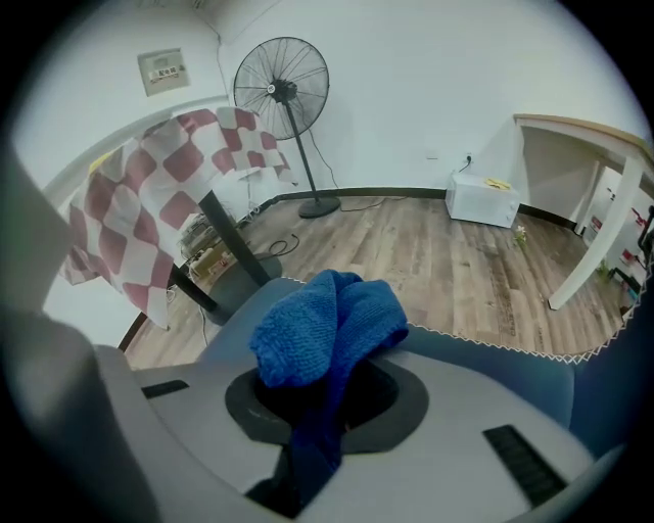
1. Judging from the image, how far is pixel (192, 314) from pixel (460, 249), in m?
1.719 metres
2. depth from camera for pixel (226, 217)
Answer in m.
0.545 metres
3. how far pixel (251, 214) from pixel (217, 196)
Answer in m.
0.468 metres
